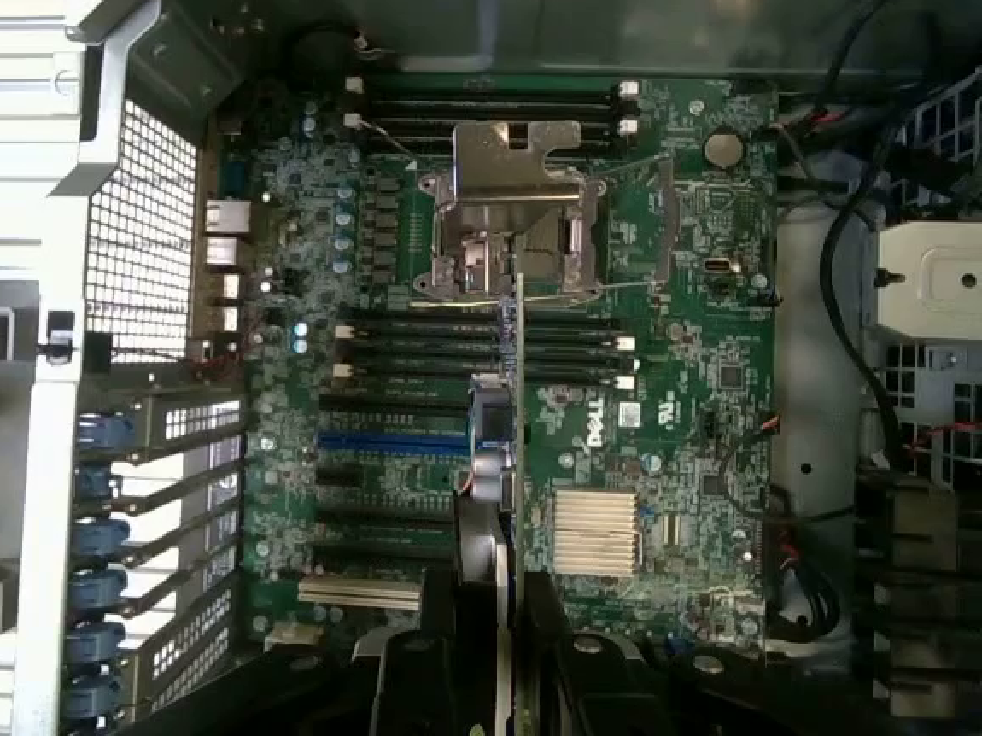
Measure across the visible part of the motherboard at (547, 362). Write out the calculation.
Actual size ≈ 28.8 cm
Opposite edges: (245, 362), (772, 362)
Apparent size = 772 − 245 = 527 px
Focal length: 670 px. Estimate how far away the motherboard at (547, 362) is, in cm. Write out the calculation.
Depth = focal length × actual size ÷ apparent size = 670 × 28.8 ÷ 527 = 36.6 cm
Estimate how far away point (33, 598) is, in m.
0.23
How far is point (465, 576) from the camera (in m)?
0.12
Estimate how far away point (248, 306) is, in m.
0.38
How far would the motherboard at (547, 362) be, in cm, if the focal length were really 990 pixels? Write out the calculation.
Depth = focal length × actual size ÷ apparent size = 990 × 28.8 ÷ 527 = 54.1 cm
